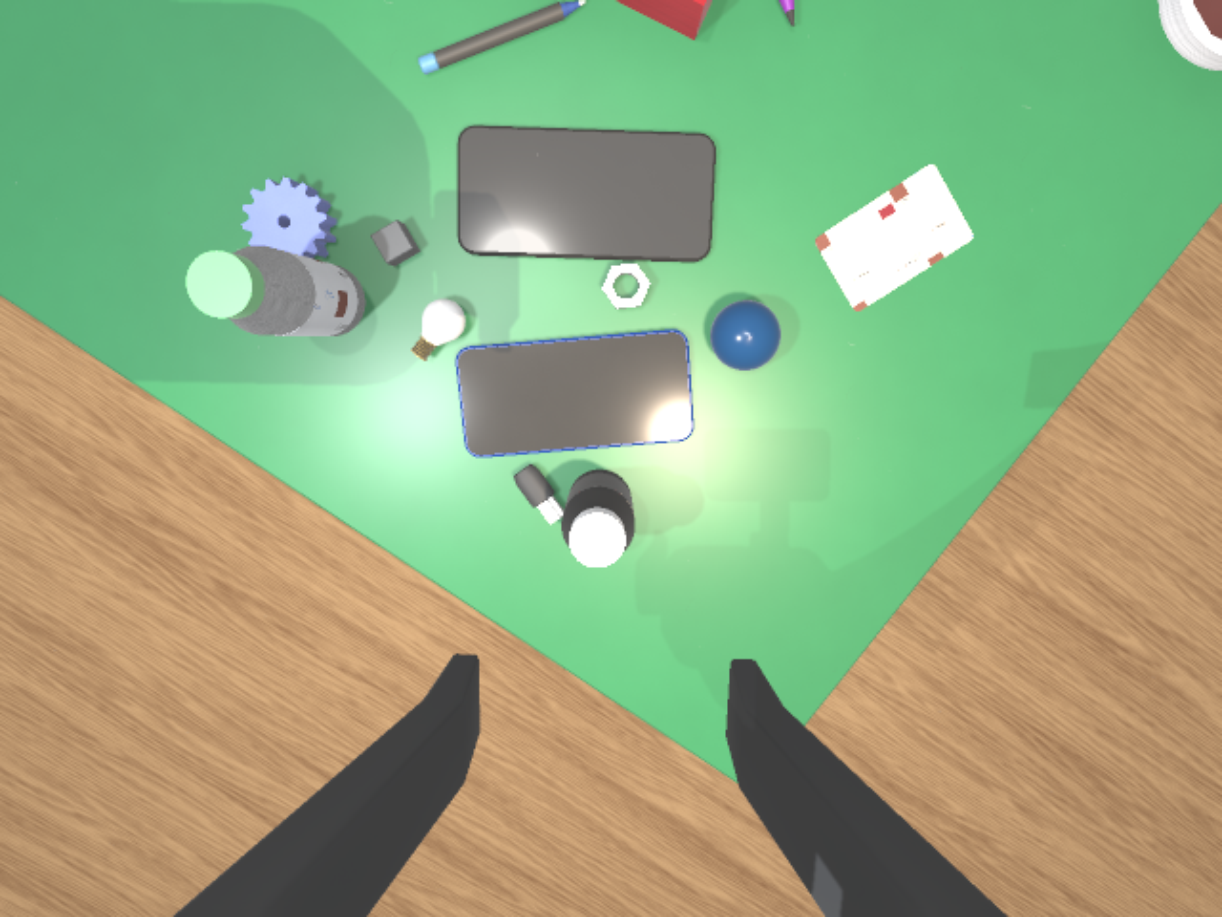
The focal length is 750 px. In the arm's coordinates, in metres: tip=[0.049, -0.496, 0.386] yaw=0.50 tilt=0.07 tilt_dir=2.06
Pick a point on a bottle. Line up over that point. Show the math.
Bottle: at (598, 518)
Going straight down, the gripper lands at: (608, 446)
Offset right in the image ≈ -0.004 m
Offset up in the image ≈ -0.025 m
Image right, in the arm's axes = (cos(yaw), sin(yaw)) = (cos(0.50), sin(0.50)) = (0.878, 0.479)
Image up, in the arm's axes = (-sin(yaw), cos(yaw)) = (-0.479, 0.878)
Move = offset right × image right + offset up × image up = -0.004 × (0.878, 0.479) + (-0.025) × (-0.479, 0.878) = (0.008, -0.024) m
Target = tip + move = (0.049, -0.496) + (0.008, -0.024) = (0.057, -0.520) m
Length of the move = √(0.008² + (-0.024)²) = 0.025 m
Lined up already (within 0.02 m)? 0.025 ≥ 0.02, so no
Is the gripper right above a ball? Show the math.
Ball: at (745, 335)
Going straight down, the gripper lands at: (608, 446)
Offset right in the image ≈ 0.080 m
Offset up in the image ≈ 0.073 m
Image right, in the arm's axes = (cos(yaw), sin(yaw)) = (cos(0.50), sin(0.50)) = (0.878, 0.479)
Image up, in the arm's axes = (-sin(yaw), cos(yaw)) = (-0.479, 0.878)
Move = offset right × image right + offset up × image up = 0.080 × (0.878, 0.479) + 0.073 × (-0.479, 0.878) = (0.035, 0.102) m
Target = tip + move = (0.049, -0.496) + (0.035, 0.102) = (0.084, -0.394) m
Length of the move = √(0.035² + 0.102²) = 0.108 m
Lined up (within 0.02 m)? 0.108 ≥ 0.02, so no
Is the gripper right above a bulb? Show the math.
Bulb: at (440, 325)
Going straight down, the gripper lands at: (608, 446)
Offset right in the image ≈ -0.104 m
Offset up in the image ≈ 0.075 m
Image right, in the arm's axes = (cos(yaw), sin(yaw)) = (cos(0.50), sin(0.50)) = (0.878, 0.479)
Image up, in the arm's axes = (-sin(yaw), cos(yaw)) = (-0.479, 0.878)
Move = offset right × image right + offset up × image up = -0.104 × (0.878, 0.479) + 0.075 × (-0.479, 0.878) = (-0.127, 0.016) m
Target = tip + move = (0.049, -0.496) + (-0.127, 0.016) = (-0.078, -0.480) m
Length of the move = √((-0.127)² + 0.016²) = 0.128 m
Lined up (within 0.02 m)? 0.128 ≥ 0.02, so no
